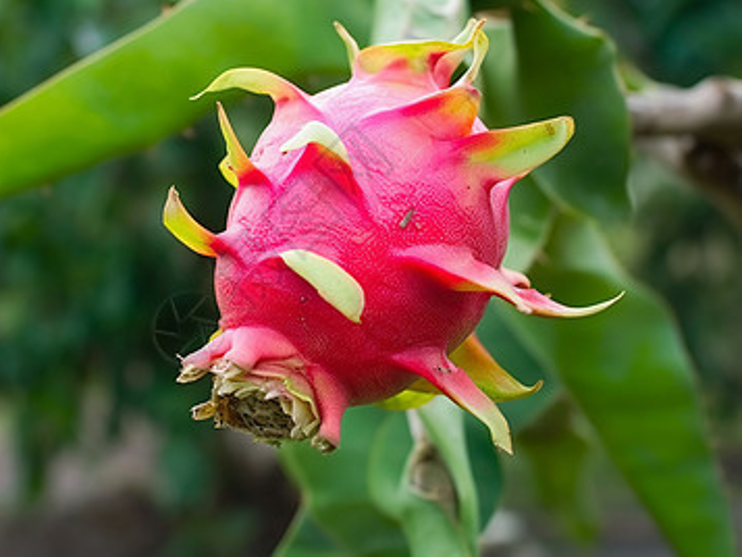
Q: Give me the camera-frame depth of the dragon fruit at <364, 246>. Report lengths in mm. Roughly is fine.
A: 502 millimeters.
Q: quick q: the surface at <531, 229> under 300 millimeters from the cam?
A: Nope.
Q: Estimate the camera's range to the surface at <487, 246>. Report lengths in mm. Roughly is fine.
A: 526 millimeters.
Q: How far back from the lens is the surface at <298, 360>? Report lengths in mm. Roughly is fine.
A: 500 millimeters.
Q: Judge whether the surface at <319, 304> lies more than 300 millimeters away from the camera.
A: Yep.
